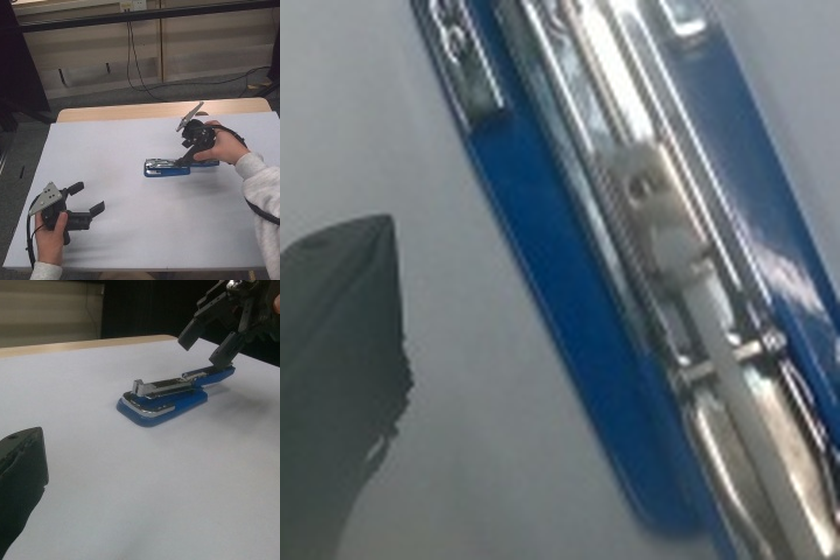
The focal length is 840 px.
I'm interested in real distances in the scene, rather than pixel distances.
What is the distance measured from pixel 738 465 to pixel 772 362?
0.016 metres

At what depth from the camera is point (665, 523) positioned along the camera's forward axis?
0.466ft

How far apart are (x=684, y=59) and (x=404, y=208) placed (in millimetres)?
63

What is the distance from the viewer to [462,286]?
16.5cm

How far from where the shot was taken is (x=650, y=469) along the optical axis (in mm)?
143

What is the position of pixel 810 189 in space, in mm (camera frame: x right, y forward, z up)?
(49, 158, 18)

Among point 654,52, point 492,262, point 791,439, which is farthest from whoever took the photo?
point 492,262

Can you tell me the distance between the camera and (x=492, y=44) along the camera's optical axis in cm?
15.5

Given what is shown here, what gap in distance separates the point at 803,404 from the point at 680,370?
0.019 meters

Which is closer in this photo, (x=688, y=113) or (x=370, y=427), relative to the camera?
(x=370, y=427)

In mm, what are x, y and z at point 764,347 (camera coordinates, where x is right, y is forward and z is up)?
(31, 125, -10)

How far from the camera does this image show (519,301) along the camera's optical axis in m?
0.163

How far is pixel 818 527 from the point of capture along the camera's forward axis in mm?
117

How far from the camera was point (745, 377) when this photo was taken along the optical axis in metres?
0.124

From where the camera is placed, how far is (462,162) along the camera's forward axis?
17.0 centimetres

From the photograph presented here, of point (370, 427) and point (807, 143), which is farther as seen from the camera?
point (807, 143)

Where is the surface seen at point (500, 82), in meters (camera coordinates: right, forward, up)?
(-0.011, 0.155, 0.037)

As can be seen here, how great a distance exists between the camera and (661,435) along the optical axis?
139 millimetres

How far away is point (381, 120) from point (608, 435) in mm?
80

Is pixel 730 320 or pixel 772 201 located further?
pixel 772 201

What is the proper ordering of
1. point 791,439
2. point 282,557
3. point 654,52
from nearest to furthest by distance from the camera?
point 282,557, point 791,439, point 654,52

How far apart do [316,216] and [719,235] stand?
86 mm
